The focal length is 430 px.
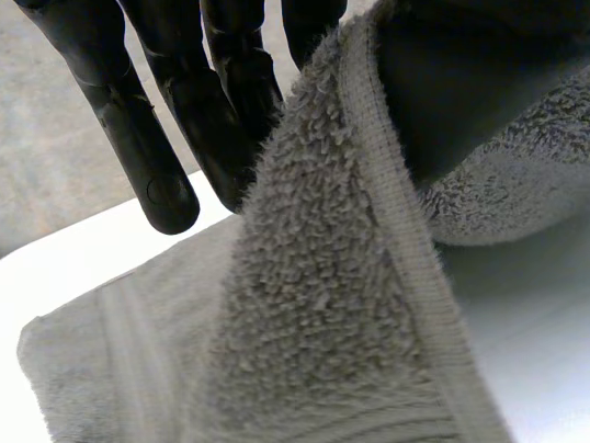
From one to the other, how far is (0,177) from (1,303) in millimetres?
227

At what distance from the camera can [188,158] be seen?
659 millimetres

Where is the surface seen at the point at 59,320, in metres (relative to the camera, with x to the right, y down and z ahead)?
(-0.182, 0.077, 0.333)

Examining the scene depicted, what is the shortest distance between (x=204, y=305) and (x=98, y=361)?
0.072 m

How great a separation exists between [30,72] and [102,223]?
220 millimetres

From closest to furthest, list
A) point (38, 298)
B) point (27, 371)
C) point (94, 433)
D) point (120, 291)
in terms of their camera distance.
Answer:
point (94, 433) < point (27, 371) < point (120, 291) < point (38, 298)

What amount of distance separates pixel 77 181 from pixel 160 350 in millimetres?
460

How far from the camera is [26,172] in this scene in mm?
607

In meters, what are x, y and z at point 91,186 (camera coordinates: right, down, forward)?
(-0.302, -0.051, 0.637)

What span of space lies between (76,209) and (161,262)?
34.6 cm

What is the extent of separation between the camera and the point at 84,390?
0.239m

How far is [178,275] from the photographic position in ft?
1.120

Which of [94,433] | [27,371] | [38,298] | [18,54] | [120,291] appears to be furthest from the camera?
[18,54]

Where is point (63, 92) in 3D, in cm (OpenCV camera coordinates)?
(-31.9, -17.7, 58.7)

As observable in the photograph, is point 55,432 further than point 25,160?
No

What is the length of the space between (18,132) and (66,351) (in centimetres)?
43.4

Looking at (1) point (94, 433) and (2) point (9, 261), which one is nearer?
(1) point (94, 433)

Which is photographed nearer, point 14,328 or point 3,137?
point 14,328

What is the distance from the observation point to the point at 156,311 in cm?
30.4

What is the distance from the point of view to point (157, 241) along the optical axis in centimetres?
45.9

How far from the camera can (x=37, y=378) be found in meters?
0.260

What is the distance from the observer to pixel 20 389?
0.301 m

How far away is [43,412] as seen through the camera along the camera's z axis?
231mm
